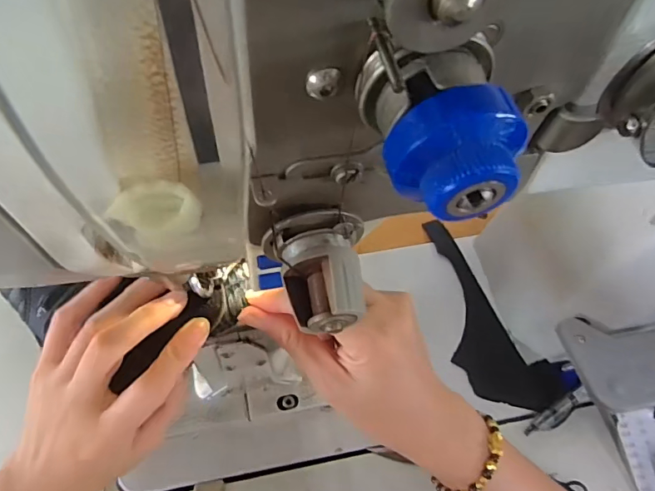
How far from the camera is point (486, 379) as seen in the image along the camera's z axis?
1.438ft

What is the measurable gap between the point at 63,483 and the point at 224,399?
6.58 inches

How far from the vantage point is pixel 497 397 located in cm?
43.1

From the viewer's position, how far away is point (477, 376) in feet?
1.437

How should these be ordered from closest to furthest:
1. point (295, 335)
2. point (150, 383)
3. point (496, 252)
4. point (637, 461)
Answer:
point (150, 383), point (295, 335), point (637, 461), point (496, 252)

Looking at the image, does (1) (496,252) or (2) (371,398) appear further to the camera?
(1) (496,252)

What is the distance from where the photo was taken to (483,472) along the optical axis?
0.838 ft

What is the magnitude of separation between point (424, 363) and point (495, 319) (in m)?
0.246

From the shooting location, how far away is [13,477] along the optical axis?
24.5cm

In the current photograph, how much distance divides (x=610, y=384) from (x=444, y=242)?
0.676 ft

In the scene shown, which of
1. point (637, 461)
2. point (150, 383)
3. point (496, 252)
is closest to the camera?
point (150, 383)

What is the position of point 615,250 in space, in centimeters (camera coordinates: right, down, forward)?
(18.4, 0.3, 31.4)

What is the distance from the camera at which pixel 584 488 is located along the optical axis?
0.386 m

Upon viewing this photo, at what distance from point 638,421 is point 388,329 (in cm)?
33.5

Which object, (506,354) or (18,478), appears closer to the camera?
(18,478)

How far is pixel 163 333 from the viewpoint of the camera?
0.234 meters

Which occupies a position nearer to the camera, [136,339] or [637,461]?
[136,339]

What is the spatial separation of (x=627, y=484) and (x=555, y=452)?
5.7 cm

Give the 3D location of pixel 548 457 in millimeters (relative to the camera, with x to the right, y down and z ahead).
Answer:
(185, 179, 407)

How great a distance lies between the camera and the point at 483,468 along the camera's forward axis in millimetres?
255

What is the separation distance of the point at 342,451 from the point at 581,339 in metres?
0.207

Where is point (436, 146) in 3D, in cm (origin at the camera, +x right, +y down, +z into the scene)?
(1.8, -1.6, 7.9)

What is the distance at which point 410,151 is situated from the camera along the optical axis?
0.079 m
